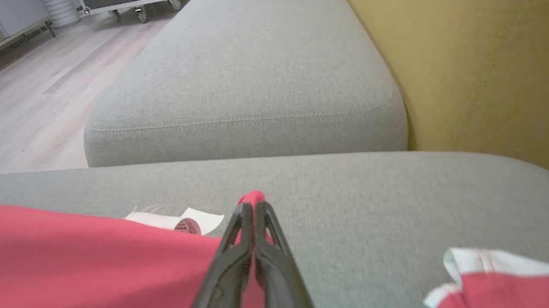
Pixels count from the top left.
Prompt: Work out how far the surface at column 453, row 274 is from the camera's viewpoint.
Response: Roughly 141 mm from the viewpoint.

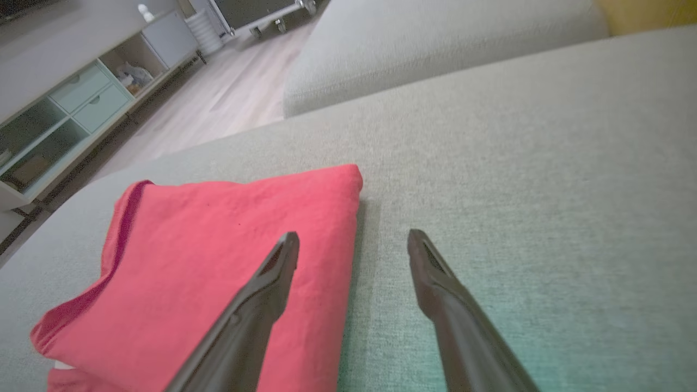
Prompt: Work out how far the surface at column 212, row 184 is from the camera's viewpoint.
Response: Roughly 177 mm from the viewpoint.

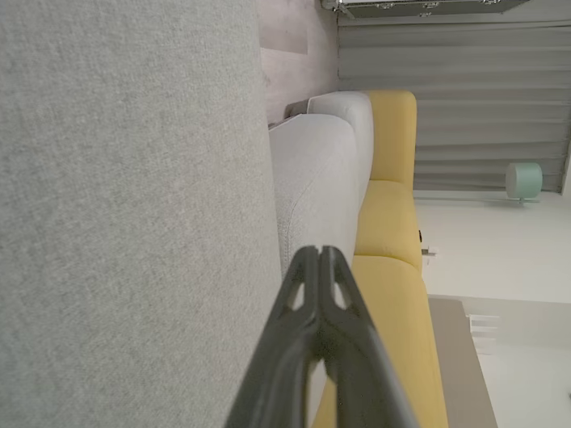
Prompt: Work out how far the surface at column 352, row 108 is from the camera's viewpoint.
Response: Roughly 1737 mm from the viewpoint.

